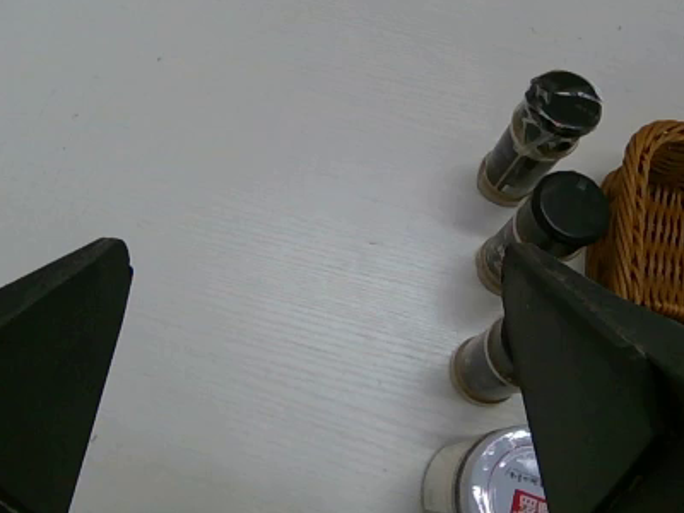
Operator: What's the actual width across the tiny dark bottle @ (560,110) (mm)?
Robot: Roughly 36 mm.
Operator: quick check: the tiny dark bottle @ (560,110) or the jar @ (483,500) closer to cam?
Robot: The jar.
